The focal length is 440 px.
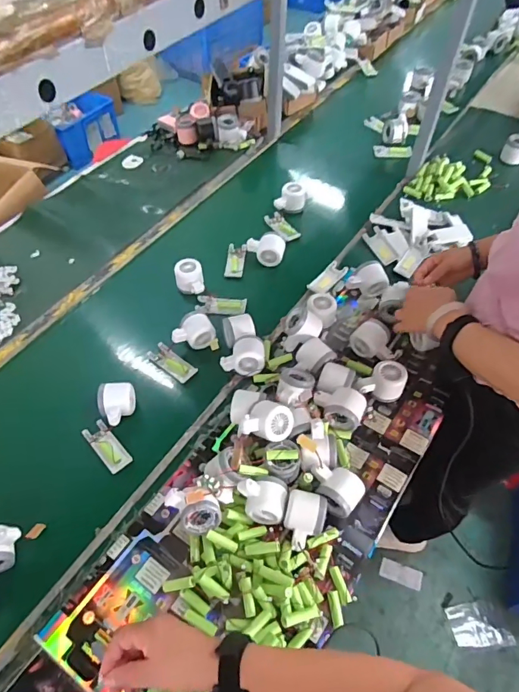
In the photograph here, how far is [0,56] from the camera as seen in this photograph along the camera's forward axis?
0.283 m

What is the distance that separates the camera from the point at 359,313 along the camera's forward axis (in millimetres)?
929

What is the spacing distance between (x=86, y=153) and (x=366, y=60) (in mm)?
1603

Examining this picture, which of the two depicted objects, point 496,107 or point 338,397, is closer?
point 338,397

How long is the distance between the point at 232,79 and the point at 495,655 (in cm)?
171.9

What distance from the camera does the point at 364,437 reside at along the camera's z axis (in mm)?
740

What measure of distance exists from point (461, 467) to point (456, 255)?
1.309ft

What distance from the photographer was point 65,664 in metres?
0.516

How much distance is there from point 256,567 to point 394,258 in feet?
2.366

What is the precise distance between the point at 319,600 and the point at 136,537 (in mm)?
278

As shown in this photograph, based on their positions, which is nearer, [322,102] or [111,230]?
[111,230]

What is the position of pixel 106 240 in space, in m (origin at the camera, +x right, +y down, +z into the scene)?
(-0.379, -0.255, 1.107)

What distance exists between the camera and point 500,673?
3.512ft

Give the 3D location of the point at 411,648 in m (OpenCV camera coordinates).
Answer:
(0.418, 0.833, 1.130)

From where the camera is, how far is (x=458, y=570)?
1.232m

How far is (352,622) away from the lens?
3.867 feet

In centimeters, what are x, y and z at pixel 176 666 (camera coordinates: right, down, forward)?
(-7.7, 29.8, 37.2)

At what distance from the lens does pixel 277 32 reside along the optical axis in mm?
1173

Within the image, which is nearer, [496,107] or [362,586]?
[362,586]

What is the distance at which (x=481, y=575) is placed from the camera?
1225 mm

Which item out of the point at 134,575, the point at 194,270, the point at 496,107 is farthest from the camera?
the point at 496,107

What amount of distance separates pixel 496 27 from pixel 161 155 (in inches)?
54.81

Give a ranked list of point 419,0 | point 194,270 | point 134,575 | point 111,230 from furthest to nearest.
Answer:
1. point 419,0
2. point 111,230
3. point 194,270
4. point 134,575
